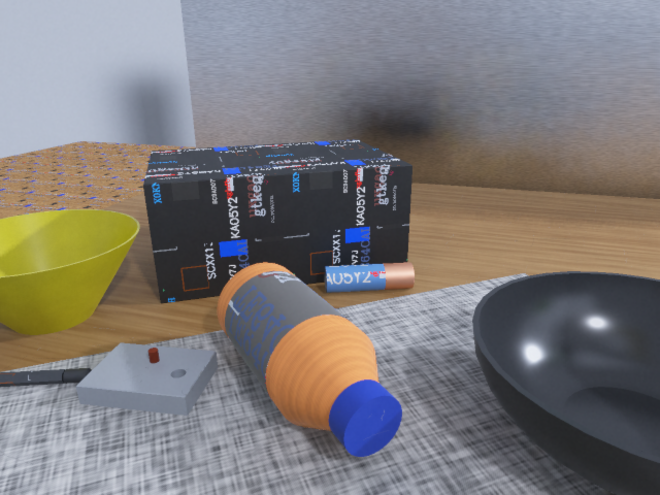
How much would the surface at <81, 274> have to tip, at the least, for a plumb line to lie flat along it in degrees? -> 33
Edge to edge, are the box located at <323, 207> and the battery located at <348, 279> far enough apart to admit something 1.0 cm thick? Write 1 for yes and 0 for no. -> 0
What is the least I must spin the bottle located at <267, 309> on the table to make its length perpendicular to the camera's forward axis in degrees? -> 61
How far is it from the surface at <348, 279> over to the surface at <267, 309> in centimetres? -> 13.5
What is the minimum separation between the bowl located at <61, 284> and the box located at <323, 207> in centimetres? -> 0.7
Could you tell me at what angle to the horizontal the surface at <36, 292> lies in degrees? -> 57
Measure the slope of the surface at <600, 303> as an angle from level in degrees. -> 67
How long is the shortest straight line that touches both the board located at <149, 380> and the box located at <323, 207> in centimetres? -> 7.5
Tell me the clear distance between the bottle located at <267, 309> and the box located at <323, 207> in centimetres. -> 7.2
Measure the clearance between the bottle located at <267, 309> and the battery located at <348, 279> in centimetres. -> 5.7
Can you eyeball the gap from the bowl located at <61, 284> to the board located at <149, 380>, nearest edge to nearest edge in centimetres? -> 4.8
